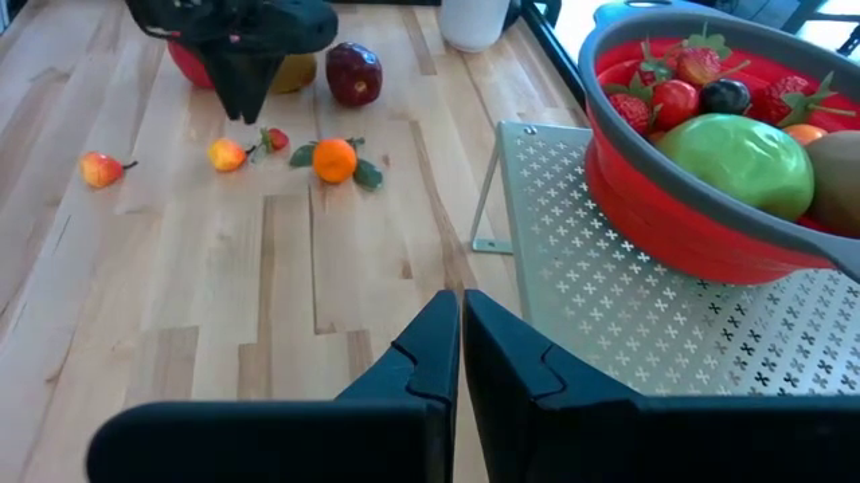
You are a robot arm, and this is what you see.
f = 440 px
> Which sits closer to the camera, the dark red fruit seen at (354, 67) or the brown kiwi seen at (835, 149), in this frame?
brown kiwi
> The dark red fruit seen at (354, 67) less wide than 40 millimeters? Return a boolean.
false
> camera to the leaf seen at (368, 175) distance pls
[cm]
45.1
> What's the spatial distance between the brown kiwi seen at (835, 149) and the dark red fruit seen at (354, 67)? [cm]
41.9
